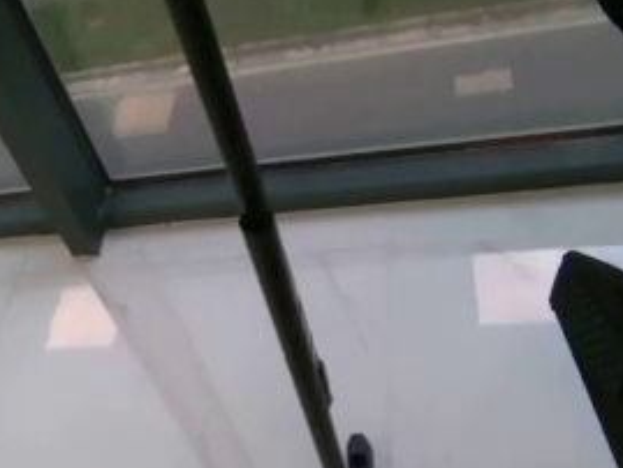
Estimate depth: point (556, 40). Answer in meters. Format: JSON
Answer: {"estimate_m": 1.37}
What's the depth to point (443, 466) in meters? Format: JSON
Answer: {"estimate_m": 1.15}
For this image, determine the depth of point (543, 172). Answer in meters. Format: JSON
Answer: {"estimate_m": 1.47}
